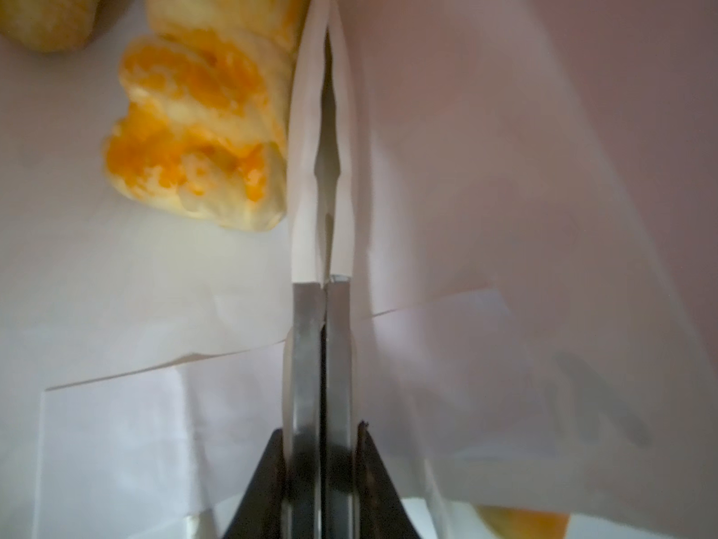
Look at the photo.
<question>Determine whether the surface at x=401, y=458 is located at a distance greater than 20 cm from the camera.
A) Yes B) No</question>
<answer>B) No</answer>
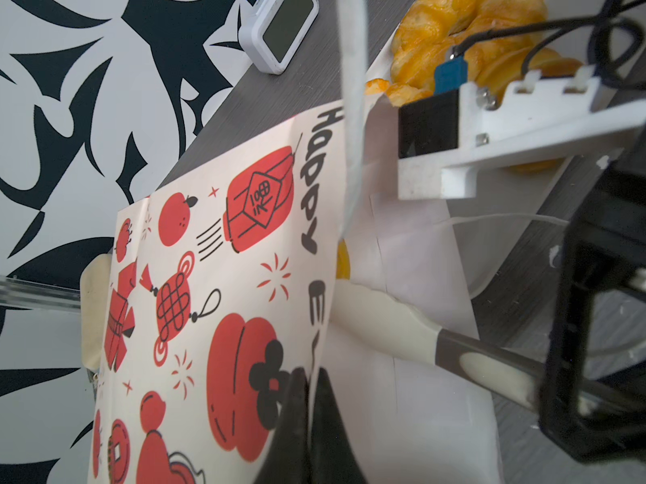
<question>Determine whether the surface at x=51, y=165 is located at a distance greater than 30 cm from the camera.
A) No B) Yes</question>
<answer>B) Yes</answer>
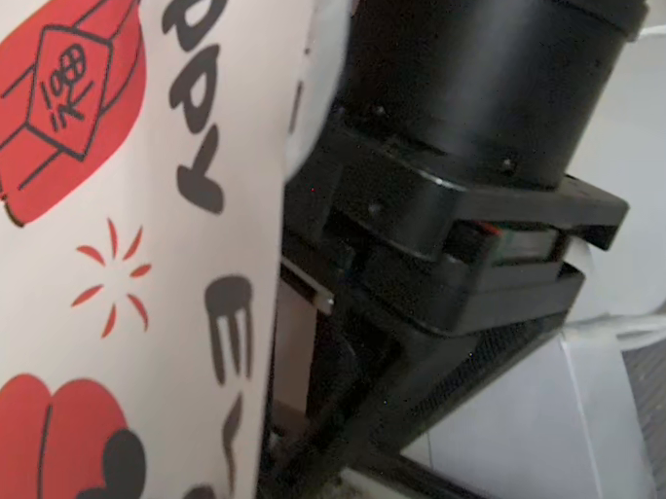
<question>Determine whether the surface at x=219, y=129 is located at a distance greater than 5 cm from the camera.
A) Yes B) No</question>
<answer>A) Yes</answer>
